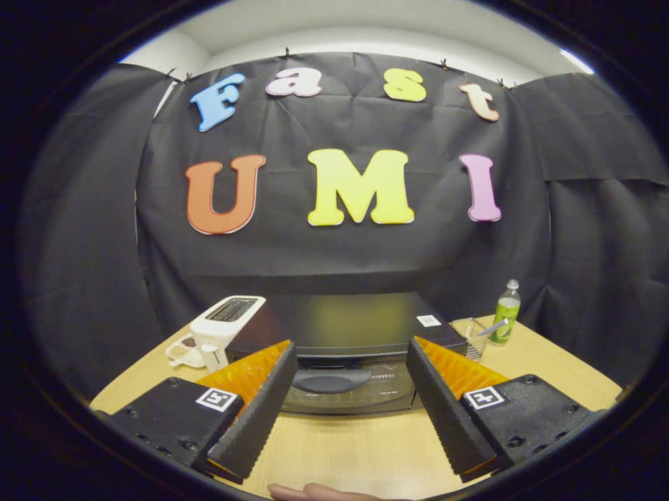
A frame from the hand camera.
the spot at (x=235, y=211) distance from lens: 696 mm
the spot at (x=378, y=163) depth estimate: 731 mm
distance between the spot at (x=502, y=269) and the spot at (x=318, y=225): 699 mm
